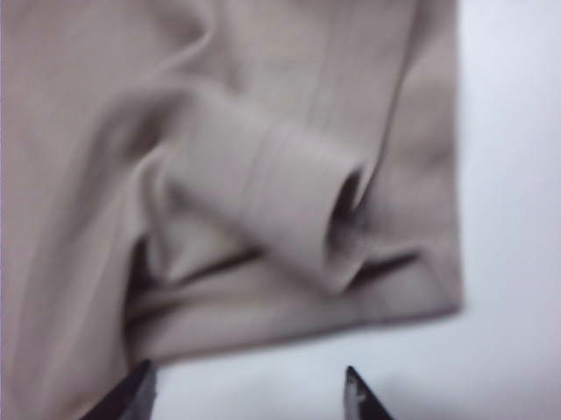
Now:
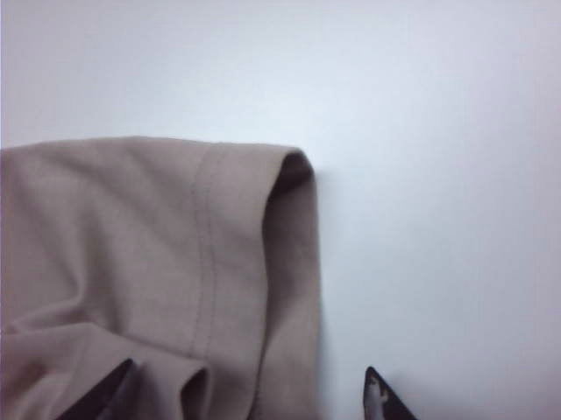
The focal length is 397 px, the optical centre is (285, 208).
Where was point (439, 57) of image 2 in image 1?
out of view
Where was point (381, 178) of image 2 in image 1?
out of view
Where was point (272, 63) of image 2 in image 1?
out of view
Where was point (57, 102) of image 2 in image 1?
out of view
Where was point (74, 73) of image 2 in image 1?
out of view
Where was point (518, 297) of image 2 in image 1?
out of view
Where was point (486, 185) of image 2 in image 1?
out of view
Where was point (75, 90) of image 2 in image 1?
out of view
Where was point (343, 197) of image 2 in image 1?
out of view
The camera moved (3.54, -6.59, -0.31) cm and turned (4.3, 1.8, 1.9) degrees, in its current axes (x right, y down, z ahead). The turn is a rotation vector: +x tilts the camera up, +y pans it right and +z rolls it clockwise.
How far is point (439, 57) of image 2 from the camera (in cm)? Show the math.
Same point in image 1: out of view, so can't triangulate
Estimated depth ≈ 12.5 cm
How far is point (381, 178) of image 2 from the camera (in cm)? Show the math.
Same point in image 1: out of view, so can't triangulate
Estimated depth ≈ 12.6 cm
